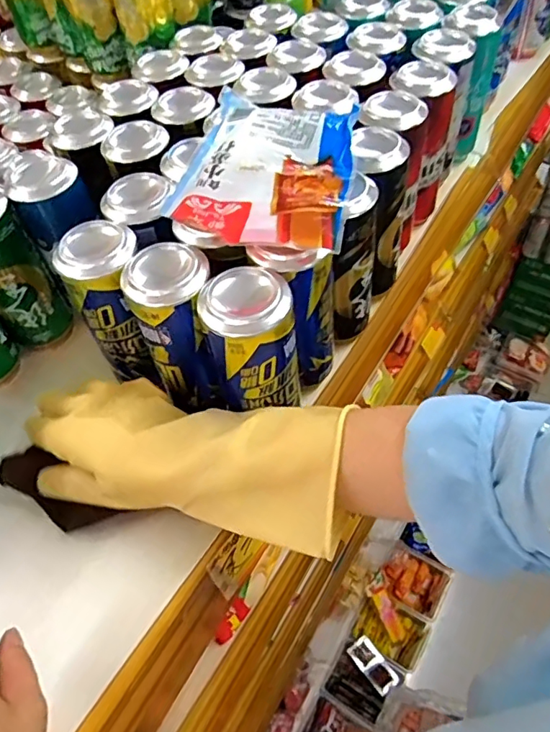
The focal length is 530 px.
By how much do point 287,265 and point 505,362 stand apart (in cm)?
183.1

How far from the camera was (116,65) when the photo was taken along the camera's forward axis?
0.660 metres

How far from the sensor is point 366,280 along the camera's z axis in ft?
1.494

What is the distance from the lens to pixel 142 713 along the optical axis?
0.545 meters

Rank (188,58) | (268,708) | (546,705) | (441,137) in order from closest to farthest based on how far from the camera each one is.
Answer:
1. (546,705)
2. (441,137)
3. (188,58)
4. (268,708)

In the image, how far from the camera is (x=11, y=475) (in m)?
0.436

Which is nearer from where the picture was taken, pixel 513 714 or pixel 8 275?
pixel 513 714

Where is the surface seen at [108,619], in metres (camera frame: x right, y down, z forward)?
(-0.135, 0.205, 0.424)

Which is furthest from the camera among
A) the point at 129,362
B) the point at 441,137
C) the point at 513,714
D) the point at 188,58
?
the point at 188,58

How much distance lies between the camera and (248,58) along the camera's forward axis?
22.45 inches

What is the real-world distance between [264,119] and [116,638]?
0.433 meters

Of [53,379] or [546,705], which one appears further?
[53,379]

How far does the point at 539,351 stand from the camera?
75.01 inches

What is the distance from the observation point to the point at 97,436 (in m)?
0.377

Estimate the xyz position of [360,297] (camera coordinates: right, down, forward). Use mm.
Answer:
(76, -61, 470)

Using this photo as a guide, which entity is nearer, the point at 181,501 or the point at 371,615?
the point at 181,501

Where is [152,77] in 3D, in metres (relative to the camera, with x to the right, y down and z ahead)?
(-0.131, -0.309, 0.562)

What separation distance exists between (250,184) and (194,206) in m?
0.045

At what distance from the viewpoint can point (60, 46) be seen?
2.279 ft

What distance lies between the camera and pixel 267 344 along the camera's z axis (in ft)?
1.150

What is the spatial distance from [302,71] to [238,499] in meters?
0.443

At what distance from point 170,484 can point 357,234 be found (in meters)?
0.234

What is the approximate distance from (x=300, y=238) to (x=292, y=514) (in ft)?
0.592
